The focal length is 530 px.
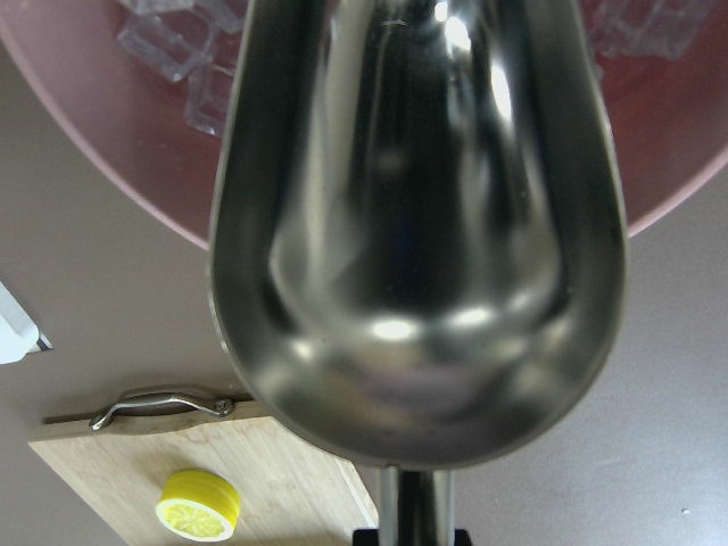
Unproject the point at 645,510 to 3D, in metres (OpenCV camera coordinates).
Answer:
(0.195, 0.166, 0.365)

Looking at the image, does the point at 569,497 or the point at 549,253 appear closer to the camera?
the point at 549,253

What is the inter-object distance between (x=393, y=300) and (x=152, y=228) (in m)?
0.206

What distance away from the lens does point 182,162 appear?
173 millimetres

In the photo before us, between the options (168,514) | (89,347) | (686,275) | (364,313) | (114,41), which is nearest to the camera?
(364,313)

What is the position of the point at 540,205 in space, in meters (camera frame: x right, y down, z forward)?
(0.041, -0.016, 0.124)

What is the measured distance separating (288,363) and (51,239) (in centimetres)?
24.3

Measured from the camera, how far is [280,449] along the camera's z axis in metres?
0.355

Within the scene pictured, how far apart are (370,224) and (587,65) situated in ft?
0.207

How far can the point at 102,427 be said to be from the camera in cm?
37.9

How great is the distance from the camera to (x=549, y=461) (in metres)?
0.349

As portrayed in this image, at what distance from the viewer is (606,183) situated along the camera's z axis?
12.0cm

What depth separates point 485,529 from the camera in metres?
0.405

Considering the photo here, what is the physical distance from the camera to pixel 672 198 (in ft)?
0.445

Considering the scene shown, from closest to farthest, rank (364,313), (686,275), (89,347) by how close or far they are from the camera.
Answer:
1. (364,313)
2. (686,275)
3. (89,347)

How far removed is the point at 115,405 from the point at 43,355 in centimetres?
5.9

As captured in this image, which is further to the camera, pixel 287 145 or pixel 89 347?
pixel 89 347

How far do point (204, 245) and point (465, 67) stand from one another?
9.3 cm

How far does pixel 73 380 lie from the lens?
14.65 inches

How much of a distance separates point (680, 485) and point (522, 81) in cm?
33.5

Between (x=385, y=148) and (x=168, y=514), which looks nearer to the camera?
(x=385, y=148)

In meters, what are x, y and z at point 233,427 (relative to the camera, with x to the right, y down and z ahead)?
(-0.087, 0.103, 0.348)

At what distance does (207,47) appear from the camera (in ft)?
0.558
